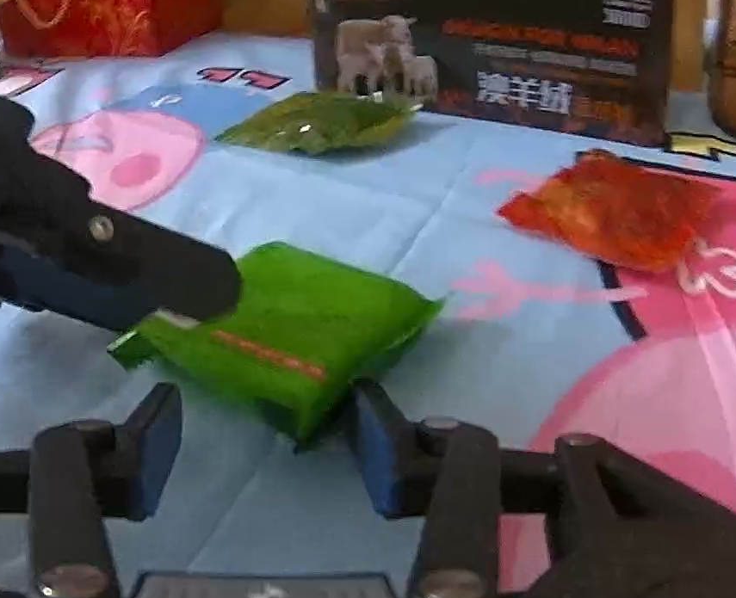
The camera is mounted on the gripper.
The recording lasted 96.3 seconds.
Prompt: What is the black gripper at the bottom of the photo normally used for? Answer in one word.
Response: Grasping

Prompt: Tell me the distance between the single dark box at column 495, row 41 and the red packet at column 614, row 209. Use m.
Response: about 0.119 meters

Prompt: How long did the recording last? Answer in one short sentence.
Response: The recording lasted 96.3 seconds.

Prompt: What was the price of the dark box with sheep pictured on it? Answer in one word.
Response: Unknown

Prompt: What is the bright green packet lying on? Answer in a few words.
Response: A light blue cartoon-print cloth

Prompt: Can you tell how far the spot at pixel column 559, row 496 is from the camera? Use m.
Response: about 0.085 meters

